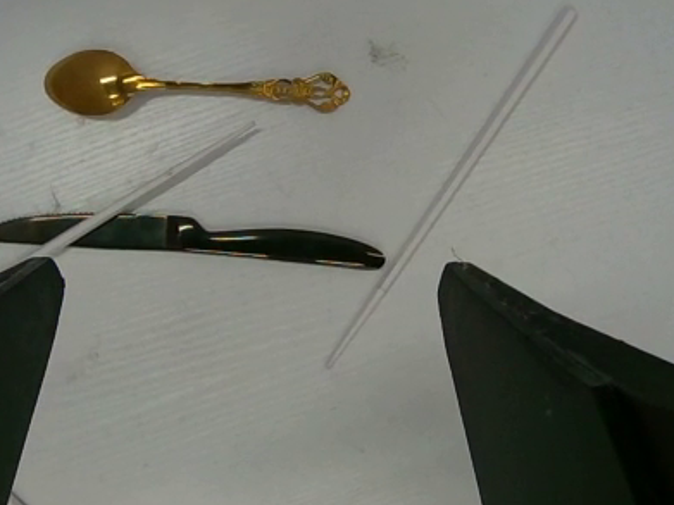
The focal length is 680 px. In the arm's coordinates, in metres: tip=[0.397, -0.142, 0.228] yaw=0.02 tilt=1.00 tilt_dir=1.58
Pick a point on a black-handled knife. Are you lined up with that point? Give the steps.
Black-handled knife: at (247, 242)
Going straight down, the gripper lands at: (257, 277)
Offset right in the picture ≈ -0.006 m
Offset up in the picture ≈ 0.019 m
Picture right, in the arm's axes = (cos(yaw), sin(yaw)) = (cos(0.02), sin(0.02)) = (1.000, 0.020)
Picture up, in the arm's axes = (-sin(yaw), cos(yaw)) = (-0.020, 1.000)
Move = offset right × picture right + offset up × picture up = -0.006 × (1.000, 0.020) + 0.019 × (-0.020, 1.000) = (-0.006, 0.019) m
Target = tip + move = (0.397, -0.142) + (-0.006, 0.019) = (0.391, -0.123) m
Distance to move = √((-0.006)² + 0.019²) = 0.01992 m
Lined up (within 0.02 m)? 0.01992 < 0.02, so yes
